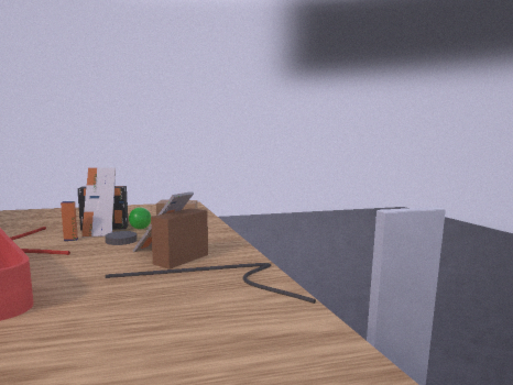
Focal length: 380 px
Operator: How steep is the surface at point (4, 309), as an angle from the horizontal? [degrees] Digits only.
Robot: 90
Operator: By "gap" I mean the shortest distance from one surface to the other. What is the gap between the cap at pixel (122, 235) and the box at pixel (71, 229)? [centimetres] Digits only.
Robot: 5.1
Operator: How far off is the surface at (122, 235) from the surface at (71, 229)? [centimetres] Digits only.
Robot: 9.1
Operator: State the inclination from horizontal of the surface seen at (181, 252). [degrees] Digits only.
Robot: 90
